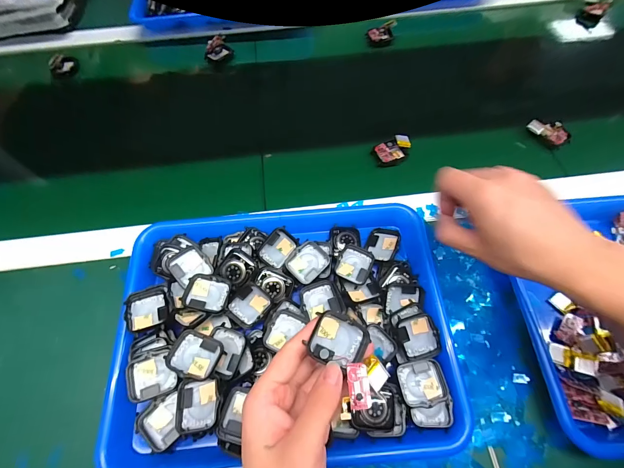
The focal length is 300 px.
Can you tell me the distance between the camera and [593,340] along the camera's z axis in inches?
11.81

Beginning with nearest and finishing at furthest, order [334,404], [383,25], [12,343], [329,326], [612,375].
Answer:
[334,404]
[329,326]
[612,375]
[12,343]
[383,25]

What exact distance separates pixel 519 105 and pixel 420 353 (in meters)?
1.156

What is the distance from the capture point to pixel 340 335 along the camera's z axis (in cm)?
23.7

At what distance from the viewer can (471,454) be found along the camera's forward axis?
11.03 inches

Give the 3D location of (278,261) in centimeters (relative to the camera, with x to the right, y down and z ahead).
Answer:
(-3.8, 3.1, 34.4)

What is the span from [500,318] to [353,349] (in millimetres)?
200

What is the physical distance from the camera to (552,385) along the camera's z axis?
281 mm

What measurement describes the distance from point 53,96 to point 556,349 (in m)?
0.986

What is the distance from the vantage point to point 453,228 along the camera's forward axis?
0.906ft

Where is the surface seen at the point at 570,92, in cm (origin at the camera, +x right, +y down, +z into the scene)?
(82.4, -45.2, 96.6)

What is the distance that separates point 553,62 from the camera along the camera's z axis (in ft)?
3.127

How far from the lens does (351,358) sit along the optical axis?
0.765 feet

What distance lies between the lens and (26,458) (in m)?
0.288

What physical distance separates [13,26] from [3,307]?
19.94 inches

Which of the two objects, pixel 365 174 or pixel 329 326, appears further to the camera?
pixel 365 174

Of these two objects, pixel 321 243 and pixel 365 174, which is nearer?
pixel 321 243

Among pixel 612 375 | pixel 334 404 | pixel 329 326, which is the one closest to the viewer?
pixel 334 404

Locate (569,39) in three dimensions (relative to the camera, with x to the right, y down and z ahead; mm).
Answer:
(760, -575, 894)

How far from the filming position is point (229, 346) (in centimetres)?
29.5

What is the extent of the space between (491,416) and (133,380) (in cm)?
33.9

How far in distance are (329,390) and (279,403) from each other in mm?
36

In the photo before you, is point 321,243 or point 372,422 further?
point 321,243
